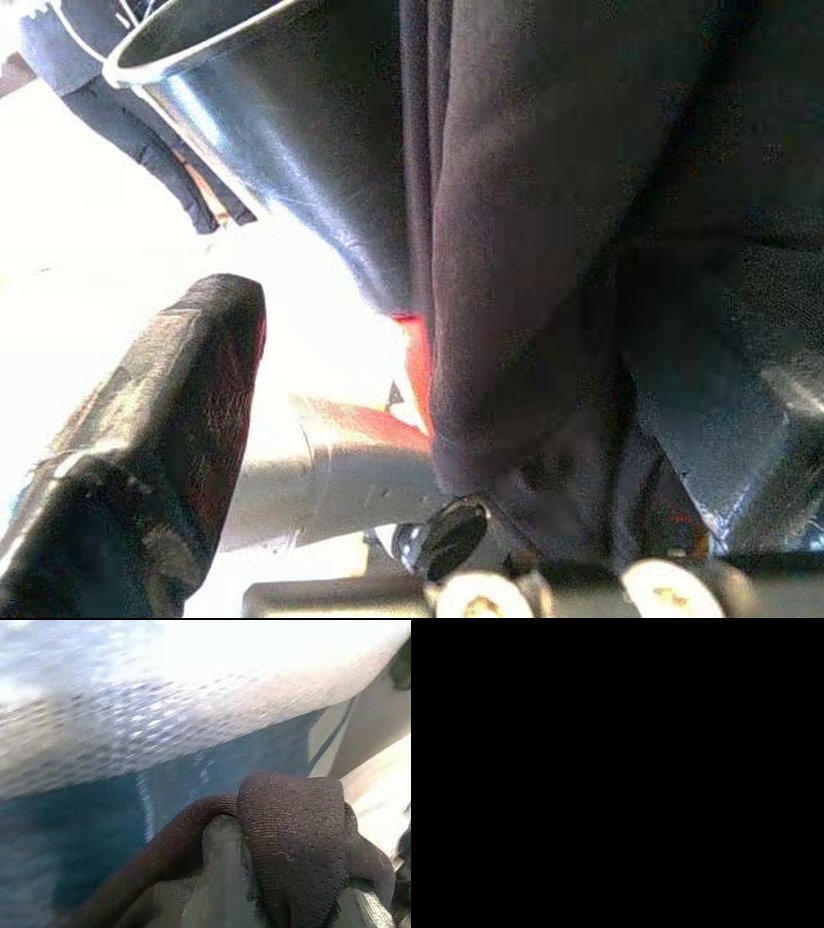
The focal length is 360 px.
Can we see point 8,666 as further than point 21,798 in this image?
No

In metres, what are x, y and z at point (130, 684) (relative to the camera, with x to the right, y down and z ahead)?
(-0.030, -0.036, 0.152)

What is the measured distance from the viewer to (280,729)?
26.6 centimetres

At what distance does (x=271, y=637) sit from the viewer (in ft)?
0.57

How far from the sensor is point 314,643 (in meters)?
0.20

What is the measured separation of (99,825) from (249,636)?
0.14 m

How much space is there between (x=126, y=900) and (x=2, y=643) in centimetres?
8.6

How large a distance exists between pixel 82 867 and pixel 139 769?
87 millimetres

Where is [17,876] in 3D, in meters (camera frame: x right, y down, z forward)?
(-0.110, 0.061, 0.216)

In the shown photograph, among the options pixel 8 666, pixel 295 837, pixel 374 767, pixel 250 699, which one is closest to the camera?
pixel 295 837

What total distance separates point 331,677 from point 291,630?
0.260 feet

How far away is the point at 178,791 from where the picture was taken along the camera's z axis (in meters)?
0.24

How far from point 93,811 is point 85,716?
0.07 metres

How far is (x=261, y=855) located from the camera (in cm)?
6.0

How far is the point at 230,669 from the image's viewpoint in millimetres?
174

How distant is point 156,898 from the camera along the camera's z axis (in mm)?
96

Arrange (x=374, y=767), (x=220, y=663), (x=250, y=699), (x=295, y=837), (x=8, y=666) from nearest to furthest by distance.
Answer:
(x=295, y=837), (x=8, y=666), (x=220, y=663), (x=250, y=699), (x=374, y=767)

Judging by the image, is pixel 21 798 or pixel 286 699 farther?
pixel 286 699

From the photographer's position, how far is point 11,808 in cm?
17.8

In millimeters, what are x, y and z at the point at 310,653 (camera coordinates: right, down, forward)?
(60, -68, 201)

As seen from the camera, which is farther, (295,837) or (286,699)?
(286,699)

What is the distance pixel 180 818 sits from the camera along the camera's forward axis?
0.319 ft
